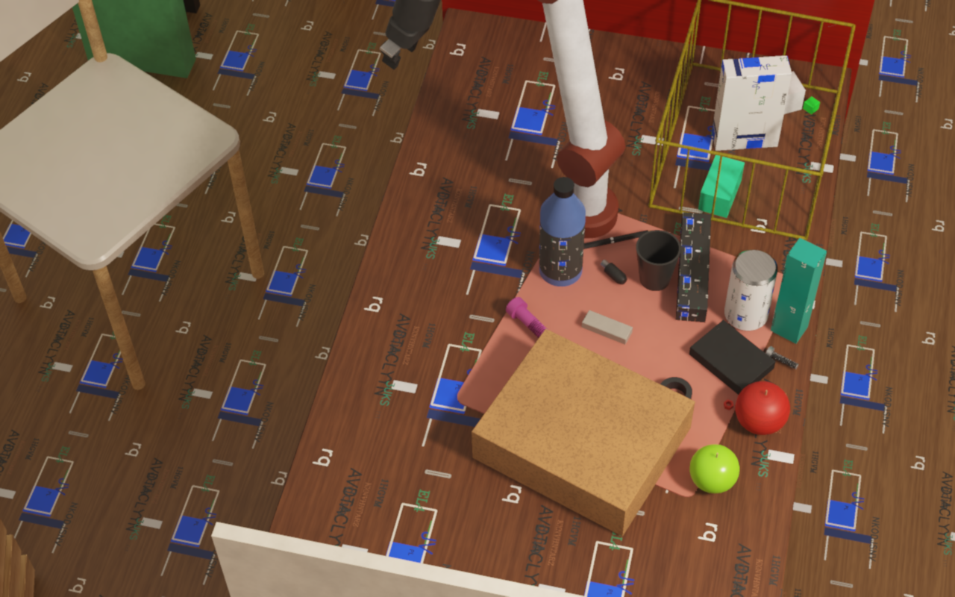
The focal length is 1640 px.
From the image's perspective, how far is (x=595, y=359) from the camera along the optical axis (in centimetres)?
234.7

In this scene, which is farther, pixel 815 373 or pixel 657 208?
pixel 815 373

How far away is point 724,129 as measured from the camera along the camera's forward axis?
2.635 metres

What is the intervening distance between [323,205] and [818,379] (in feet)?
3.962

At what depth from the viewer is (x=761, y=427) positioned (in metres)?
2.314

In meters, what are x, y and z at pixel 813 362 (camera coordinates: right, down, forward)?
(0.731, 0.139, 3.556)

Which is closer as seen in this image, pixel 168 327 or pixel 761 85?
pixel 761 85

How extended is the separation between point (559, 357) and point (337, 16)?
82.14 inches

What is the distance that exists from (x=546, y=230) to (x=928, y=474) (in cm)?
135.6

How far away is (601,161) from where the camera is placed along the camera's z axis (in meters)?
2.438

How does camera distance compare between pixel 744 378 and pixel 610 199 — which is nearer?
pixel 744 378

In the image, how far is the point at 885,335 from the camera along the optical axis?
3594mm

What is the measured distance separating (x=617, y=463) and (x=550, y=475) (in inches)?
3.65

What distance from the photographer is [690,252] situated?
8.223 ft

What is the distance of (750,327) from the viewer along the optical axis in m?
2.450

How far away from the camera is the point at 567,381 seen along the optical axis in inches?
91.56

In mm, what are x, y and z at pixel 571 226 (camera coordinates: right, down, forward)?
(139, -106, 2401)
